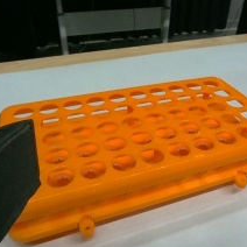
The point at [8, 114] lies at a distance from the orange rack located at [141, 143] of about 12.5 cm.
The point at [135, 40] lies at a distance from the point at [192, 140] of about 219.8 cm.
The point at [61, 197] lies at a distance from the point at [138, 137] of about 8.1 cm.
The point at [150, 129] lies at a distance from the point at [104, 104] of about 6.1 cm.
Between the point at [61, 197] and the point at [138, 137], the object deeper in the scene is the point at [138, 137].
In the comparison between the orange rack located at [141, 143] and the point at [135, 40], the closer to the camera is the orange rack located at [141, 143].
Measured from the camera, the closer of the point at [192, 140] and the point at [104, 104] is the point at [192, 140].
